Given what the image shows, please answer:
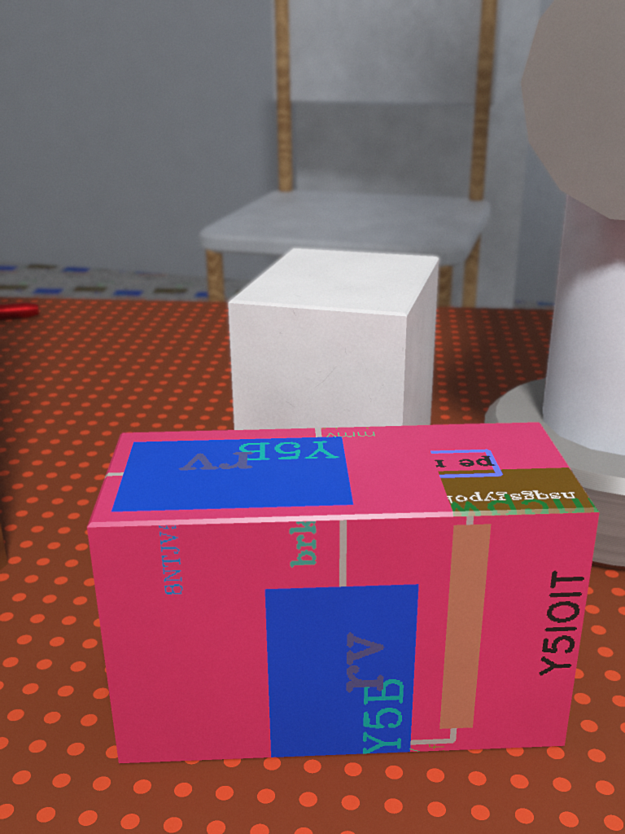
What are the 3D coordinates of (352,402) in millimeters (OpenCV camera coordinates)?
(13, -4, 276)

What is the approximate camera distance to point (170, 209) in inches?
111.18

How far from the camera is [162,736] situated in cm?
21.9

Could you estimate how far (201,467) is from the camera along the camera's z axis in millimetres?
216

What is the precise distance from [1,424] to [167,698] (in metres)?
0.234

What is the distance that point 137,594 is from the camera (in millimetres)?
201

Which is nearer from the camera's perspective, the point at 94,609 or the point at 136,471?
the point at 136,471

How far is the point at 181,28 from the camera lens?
2.581 metres

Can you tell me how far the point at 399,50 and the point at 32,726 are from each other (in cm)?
156.5

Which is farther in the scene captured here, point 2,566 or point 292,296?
point 2,566

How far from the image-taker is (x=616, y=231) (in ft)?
0.899

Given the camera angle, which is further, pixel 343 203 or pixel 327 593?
pixel 343 203

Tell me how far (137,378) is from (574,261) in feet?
0.818

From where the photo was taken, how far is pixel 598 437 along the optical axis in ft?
0.989

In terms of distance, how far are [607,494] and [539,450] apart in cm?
7.5

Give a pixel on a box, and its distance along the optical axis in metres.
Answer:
(339, 590), 0.202 metres

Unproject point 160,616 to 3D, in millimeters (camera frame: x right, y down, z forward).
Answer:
(-35, 47, 203)

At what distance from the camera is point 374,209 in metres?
1.579
